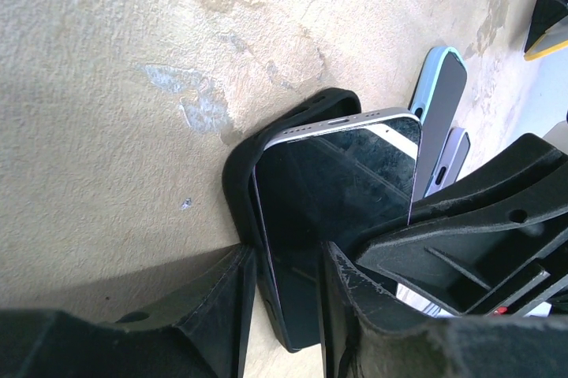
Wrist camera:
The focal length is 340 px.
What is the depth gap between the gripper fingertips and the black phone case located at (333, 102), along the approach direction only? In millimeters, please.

45 mm

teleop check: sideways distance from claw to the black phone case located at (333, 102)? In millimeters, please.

20 mm right

